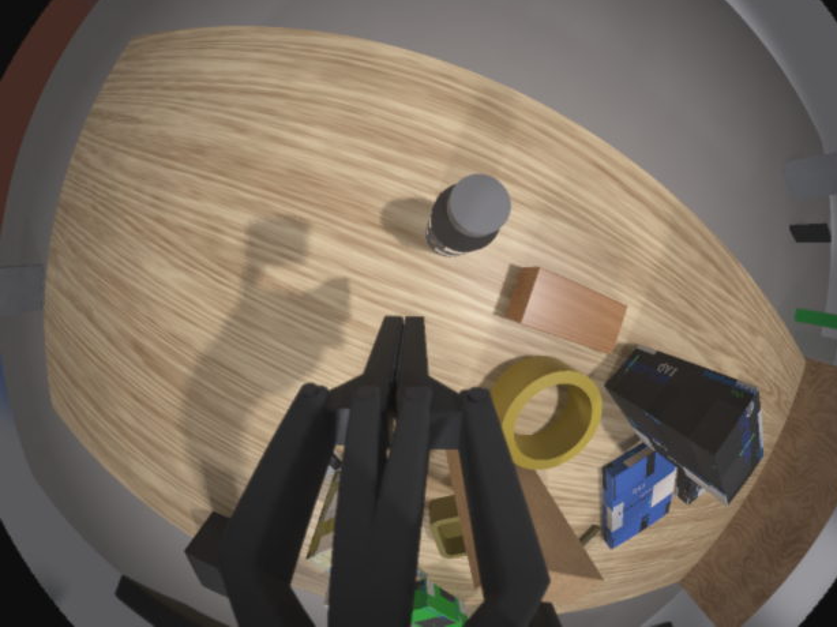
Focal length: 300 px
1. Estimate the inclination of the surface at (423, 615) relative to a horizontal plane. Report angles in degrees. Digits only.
1
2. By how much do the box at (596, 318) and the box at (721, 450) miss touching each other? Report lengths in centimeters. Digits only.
5.1
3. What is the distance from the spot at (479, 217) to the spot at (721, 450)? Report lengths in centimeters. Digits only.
23.2
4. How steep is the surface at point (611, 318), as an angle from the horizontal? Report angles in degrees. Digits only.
0
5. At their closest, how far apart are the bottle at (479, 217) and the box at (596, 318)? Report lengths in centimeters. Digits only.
5.0
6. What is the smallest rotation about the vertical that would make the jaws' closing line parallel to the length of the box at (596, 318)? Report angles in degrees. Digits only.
19
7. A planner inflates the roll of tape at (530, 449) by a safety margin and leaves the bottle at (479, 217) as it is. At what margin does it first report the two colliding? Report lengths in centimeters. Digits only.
11.2
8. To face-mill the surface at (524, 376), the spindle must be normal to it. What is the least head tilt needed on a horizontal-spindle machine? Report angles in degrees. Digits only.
0
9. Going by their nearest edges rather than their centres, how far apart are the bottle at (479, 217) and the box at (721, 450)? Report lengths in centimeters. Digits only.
20.5
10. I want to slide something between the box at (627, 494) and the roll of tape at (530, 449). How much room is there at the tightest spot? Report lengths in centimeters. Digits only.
10.1
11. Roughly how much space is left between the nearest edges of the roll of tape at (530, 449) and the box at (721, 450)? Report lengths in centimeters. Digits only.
3.4
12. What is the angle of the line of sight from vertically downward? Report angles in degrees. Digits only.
8
